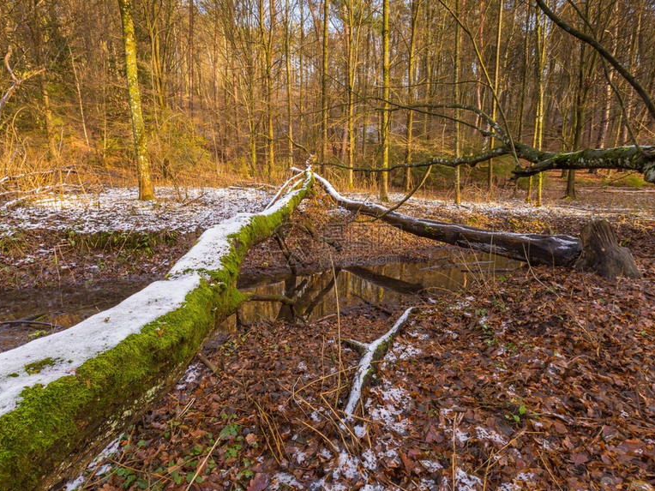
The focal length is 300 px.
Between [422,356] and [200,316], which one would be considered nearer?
[200,316]

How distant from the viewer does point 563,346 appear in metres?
2.87

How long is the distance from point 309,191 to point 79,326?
778 cm

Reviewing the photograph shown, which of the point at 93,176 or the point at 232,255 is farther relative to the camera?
the point at 93,176

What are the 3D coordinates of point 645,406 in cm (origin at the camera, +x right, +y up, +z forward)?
(233, -118, 210)

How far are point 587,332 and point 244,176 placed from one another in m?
16.3

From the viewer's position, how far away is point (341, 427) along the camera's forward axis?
2293mm

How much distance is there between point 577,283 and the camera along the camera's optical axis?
3.95 metres

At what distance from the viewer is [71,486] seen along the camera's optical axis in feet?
6.93

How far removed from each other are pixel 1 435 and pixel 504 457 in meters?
2.63

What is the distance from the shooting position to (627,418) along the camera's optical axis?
203 centimetres

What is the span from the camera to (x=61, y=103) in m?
14.0

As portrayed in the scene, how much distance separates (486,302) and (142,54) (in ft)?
64.8

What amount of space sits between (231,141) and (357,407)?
2157cm

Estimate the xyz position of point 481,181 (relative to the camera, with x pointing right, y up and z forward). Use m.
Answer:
(8.53, 3.56, 16.13)

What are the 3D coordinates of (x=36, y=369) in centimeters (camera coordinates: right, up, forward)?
(-138, -59, 145)

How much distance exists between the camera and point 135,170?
1424cm

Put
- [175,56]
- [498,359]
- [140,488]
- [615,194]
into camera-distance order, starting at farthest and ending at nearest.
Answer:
[175,56]
[615,194]
[498,359]
[140,488]

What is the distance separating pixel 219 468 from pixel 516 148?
4.10m

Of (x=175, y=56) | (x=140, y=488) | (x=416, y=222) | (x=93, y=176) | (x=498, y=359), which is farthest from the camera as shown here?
(x=175, y=56)

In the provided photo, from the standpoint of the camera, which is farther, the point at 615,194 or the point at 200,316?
the point at 615,194

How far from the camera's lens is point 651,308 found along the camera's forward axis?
3200 millimetres

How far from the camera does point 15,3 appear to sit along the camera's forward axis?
9285 millimetres
